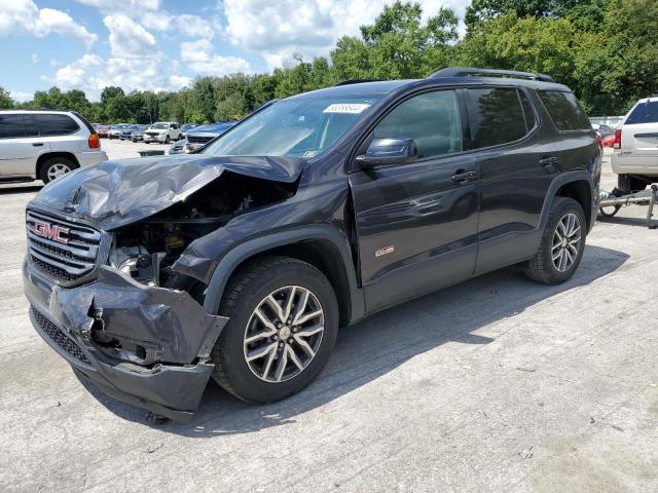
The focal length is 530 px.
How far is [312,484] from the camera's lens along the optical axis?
7.84 ft

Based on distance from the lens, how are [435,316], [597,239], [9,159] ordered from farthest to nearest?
[9,159]
[597,239]
[435,316]

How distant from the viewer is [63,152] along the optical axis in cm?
1210

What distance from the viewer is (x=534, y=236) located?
4.64m

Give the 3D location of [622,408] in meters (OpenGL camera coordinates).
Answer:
(1.64, -0.90, -2.95)

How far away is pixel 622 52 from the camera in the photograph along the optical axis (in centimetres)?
4259

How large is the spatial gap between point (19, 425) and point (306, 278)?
176cm

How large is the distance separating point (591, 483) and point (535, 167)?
2.84m

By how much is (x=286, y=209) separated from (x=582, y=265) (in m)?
4.15

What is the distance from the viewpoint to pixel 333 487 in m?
2.37

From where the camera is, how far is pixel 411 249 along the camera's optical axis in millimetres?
3574

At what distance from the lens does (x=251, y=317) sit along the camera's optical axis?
9.21 ft

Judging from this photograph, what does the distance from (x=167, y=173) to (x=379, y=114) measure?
1.47m

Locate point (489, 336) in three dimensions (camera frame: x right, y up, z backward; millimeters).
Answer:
(1203, -672, -3955)

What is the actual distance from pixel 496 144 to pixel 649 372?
1.97m

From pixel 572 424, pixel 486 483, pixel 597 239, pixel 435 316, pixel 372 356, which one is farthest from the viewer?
pixel 597 239

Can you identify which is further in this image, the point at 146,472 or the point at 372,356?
the point at 372,356

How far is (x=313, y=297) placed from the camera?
3.06 metres

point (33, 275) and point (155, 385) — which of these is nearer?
point (155, 385)

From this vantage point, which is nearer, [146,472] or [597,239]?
[146,472]

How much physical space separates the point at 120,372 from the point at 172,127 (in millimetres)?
43817

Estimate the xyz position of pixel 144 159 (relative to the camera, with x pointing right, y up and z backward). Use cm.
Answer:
(-110, 52, -315)

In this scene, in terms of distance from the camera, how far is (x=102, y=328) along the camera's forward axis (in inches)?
101
